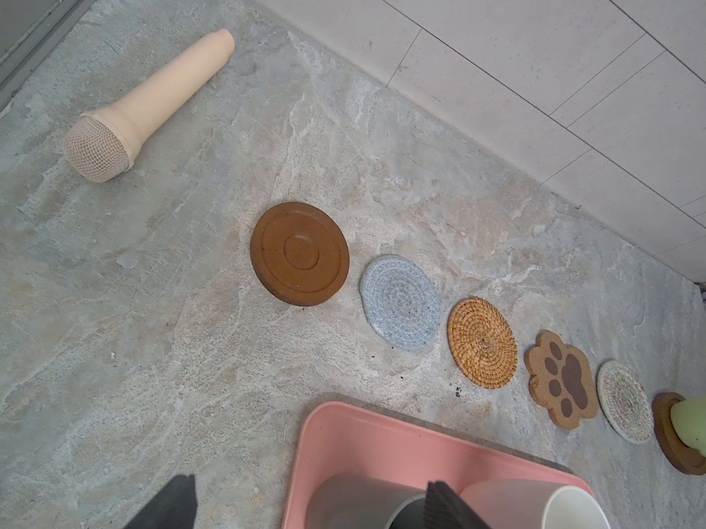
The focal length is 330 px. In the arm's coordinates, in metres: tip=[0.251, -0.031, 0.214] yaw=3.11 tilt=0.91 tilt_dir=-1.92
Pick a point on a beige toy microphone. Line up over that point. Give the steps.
Beige toy microphone: pixel (110, 133)
Spot straight below the gripper: (219, 454)
Error right in the picture ≈ -0.117 m
Error up in the picture ≈ 0.232 m
Picture right, in the arm's axes = (cos(yaw), sin(yaw)) = (cos(3.11), sin(3.11)) = (-1.000, 0.032)
Picture up, in the arm's axes = (-sin(yaw), cos(yaw)) = (-0.032, -1.000)
Move = error right × picture right + error up × picture up = -0.117 × (-1.000, 0.032) + 0.232 × (-0.032, -1.000) = (0.110, -0.236) m
Goal = tip + move = (0.251, -0.031) + (0.110, -0.236) = (0.361, -0.267) m
Distance to move = √(0.110² + (-0.236)²) = 0.260 m
Lined up to begin with (within 0.02 m)? 0.260 ≥ 0.02, so no
